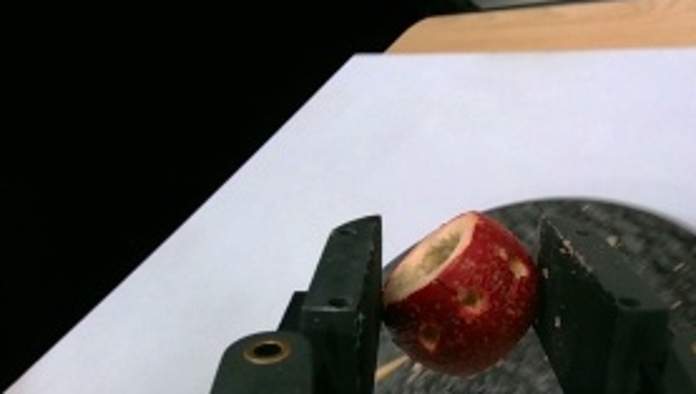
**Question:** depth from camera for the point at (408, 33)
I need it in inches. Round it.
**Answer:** Relative to the camera, the point at (408, 33) sits at a depth of 24 in.

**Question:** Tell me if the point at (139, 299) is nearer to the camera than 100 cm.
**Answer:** yes

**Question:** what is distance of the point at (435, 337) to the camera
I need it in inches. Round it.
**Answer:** The point at (435, 337) has a depth from the camera of 3 in.

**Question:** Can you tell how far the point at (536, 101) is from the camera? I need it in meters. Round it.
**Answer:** The camera is separated from the point at (536, 101) by 0.36 m.

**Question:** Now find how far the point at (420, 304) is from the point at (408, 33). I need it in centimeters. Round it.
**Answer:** Between the point at (408, 33) and the point at (420, 304), the distance is 55 cm.

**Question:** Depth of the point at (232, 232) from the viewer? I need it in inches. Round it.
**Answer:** Seen from the camera, the point at (232, 232) lies at a depth of 19 in.

